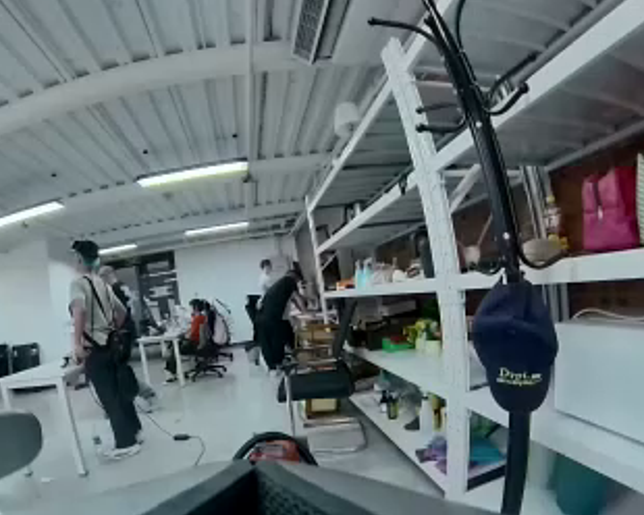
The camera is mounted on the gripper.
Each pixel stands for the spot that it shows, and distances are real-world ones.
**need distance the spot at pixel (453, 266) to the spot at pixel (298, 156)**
Around 3.55 meters

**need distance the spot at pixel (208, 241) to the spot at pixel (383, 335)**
Around 4.01 meters

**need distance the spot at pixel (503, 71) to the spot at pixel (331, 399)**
Around 2.48 meters

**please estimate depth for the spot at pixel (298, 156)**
Around 4.32 meters

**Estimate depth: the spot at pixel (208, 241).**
Around 5.25 meters

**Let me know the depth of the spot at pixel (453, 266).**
Around 1.15 meters

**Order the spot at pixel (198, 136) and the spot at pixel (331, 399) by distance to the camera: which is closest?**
The spot at pixel (331, 399)

